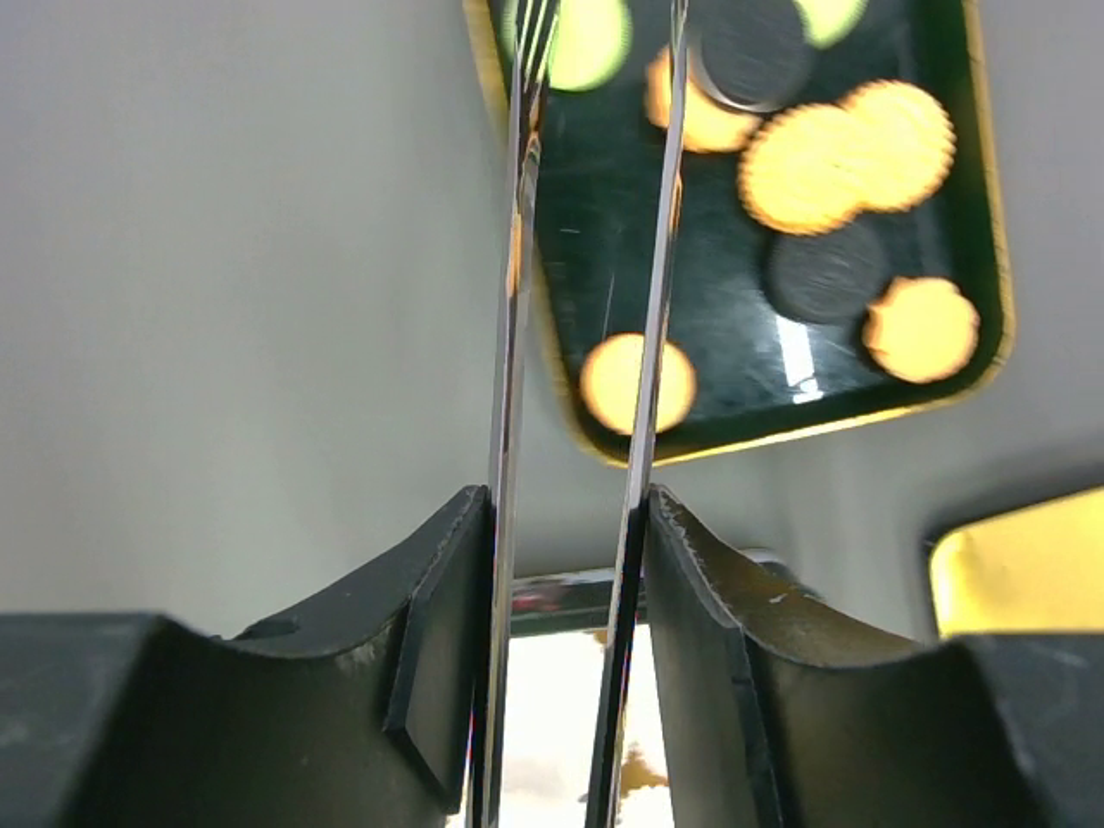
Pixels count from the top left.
(1) Is the black cookie at pixel (825, 276) narrow enough for the fingers, given they open to 6 cm?
Solution: Yes.
(2) I'm curious, is the round orange cookie at pixel (922, 326) wider than 2 cm?
Solution: Yes.
(3) Which side of the image should the round orange cookie at pixel (922, 326) move toward to become horizontally centred?
Solution: left
